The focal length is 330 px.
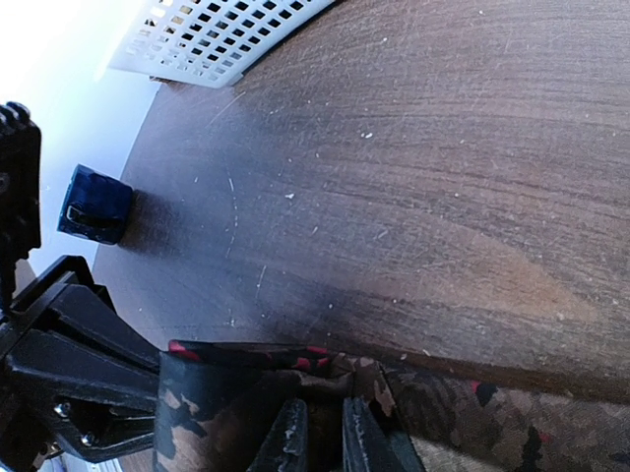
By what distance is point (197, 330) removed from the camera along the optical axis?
0.18 meters

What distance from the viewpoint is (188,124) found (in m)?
0.31

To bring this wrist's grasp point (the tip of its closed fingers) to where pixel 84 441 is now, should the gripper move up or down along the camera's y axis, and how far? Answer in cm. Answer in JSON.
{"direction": "down", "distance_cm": 2.8}

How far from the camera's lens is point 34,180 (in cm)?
8.1

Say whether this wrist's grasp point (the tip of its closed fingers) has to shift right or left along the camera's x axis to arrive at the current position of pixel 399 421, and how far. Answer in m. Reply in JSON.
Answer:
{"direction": "right", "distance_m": 0.022}

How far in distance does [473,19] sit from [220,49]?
0.17 meters

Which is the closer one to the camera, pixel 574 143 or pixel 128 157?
pixel 574 143

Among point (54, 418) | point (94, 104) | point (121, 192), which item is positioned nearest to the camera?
point (54, 418)

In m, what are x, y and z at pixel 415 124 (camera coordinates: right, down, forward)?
(0.037, -0.042, 0.120)

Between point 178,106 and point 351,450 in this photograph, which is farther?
point 178,106

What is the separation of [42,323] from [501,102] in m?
0.18

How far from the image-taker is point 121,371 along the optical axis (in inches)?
3.60

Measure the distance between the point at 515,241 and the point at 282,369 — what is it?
0.252ft

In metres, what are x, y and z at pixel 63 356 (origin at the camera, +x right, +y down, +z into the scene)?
(-0.086, 0.041, 0.085)

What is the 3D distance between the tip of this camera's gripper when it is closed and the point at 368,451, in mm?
32

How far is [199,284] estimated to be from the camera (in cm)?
19.6

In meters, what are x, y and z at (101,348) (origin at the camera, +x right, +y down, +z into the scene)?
(-0.079, 0.041, 0.098)

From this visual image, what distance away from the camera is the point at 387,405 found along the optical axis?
9.0 cm

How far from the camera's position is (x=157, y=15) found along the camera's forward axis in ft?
0.52

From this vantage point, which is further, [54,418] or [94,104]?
[94,104]

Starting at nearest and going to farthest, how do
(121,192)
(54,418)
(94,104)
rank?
(54,418) → (121,192) → (94,104)

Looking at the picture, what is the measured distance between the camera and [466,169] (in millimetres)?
101

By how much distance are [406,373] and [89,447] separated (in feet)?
0.42

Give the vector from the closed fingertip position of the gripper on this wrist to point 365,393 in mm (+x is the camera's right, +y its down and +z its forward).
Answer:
(12, -6, 1)

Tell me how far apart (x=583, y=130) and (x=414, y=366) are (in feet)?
0.29

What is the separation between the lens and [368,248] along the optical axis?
0.12 metres

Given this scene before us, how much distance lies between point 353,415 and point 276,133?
0.15m
